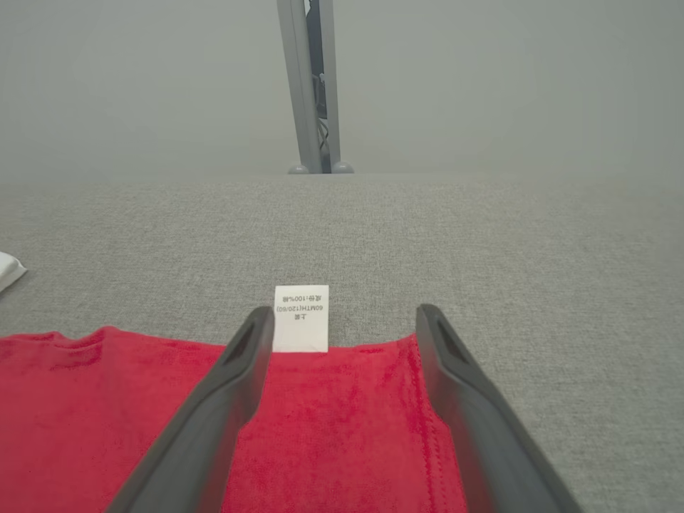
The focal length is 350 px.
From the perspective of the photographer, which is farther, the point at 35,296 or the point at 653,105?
the point at 653,105

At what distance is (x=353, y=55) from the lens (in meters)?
0.517

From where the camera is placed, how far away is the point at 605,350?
0.164m

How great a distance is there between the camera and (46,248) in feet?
0.780

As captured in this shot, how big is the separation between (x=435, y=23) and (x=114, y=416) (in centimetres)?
55.3

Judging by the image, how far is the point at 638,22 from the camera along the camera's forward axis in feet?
1.499

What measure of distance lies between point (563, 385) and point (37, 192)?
432 mm

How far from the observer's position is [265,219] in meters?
0.256

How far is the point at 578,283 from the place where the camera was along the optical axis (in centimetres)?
19.8

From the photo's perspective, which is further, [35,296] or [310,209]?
[310,209]

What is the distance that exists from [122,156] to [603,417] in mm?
723

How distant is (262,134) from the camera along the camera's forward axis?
58.6 cm

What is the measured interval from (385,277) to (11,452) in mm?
183

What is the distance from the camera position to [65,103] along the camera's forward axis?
562mm

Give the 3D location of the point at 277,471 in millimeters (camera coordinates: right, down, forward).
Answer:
(-23, 77, 120)

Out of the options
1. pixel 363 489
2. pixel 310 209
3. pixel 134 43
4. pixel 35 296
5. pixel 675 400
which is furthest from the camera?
pixel 134 43

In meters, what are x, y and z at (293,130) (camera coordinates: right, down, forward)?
(-0.078, -0.202, 0.582)
